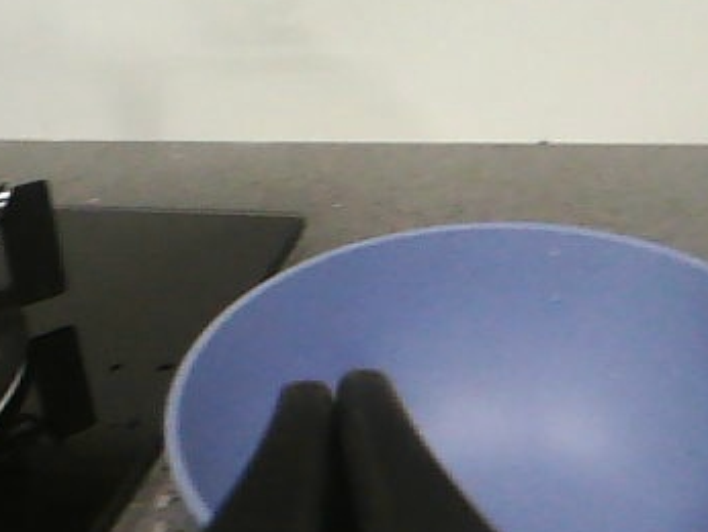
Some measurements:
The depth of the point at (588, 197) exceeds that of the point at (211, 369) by 22 centimeters.
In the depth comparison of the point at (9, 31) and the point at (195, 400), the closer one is the point at (195, 400).
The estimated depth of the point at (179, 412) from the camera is 23 centimeters.
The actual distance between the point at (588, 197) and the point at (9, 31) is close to 35 centimeters.
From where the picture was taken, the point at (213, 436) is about 26 centimeters away.
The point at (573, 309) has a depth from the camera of 29 centimeters.
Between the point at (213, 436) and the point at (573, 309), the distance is 11 centimeters.
